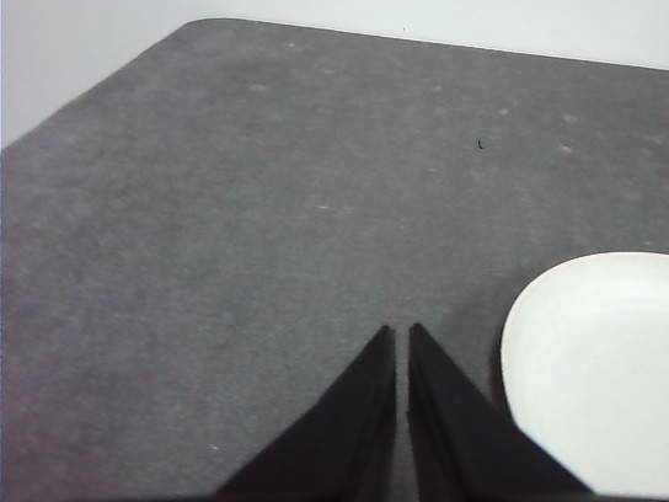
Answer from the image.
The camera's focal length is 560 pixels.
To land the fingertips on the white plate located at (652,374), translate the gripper 0.126m right, 0.108m down and 0.132m forward.
